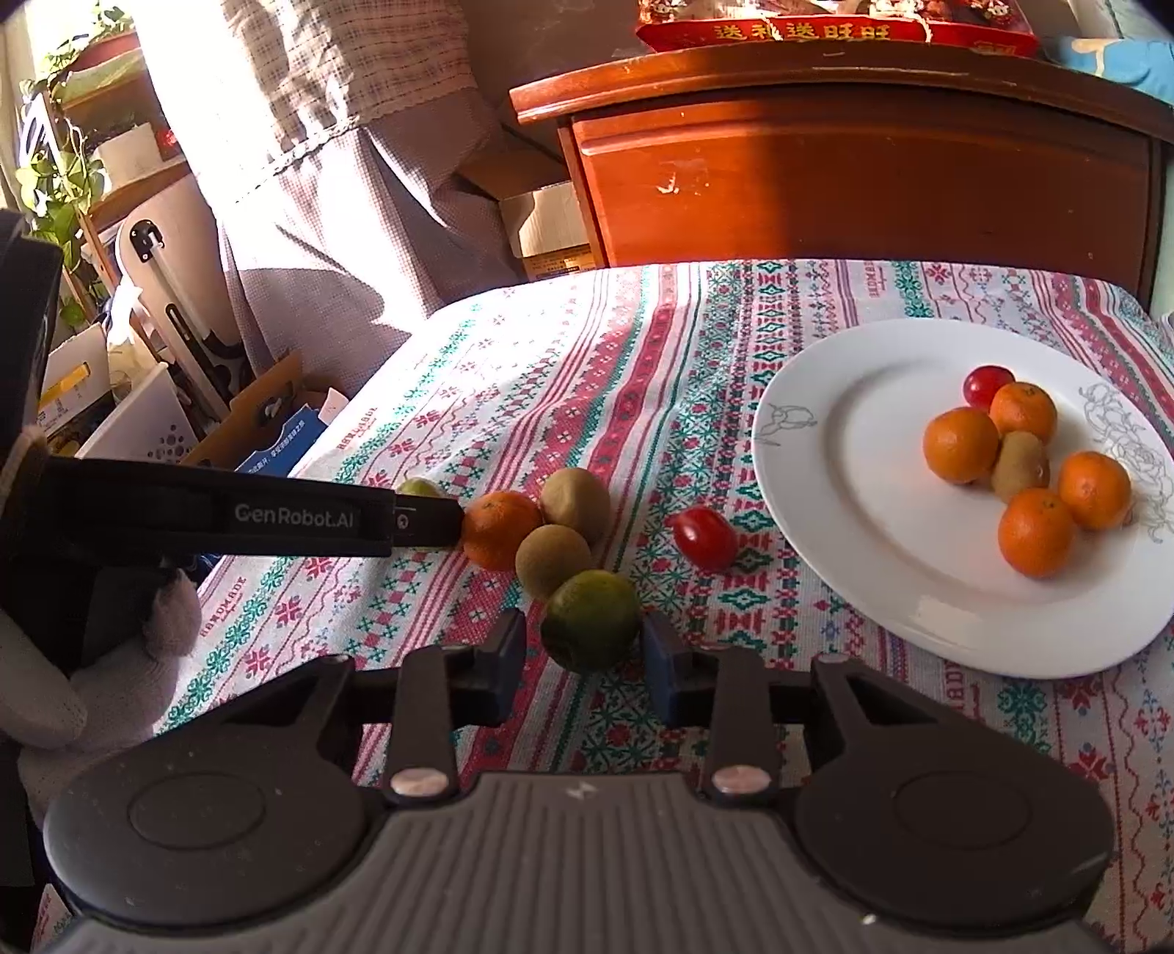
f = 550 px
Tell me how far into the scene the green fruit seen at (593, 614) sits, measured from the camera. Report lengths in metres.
0.138 metres

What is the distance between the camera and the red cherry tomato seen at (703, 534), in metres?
0.185 metres

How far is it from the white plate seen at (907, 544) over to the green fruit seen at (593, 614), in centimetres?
11.3 centimetres

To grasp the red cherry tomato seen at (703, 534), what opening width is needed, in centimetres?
1.9 centimetres

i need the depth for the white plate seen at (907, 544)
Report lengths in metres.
0.164 metres

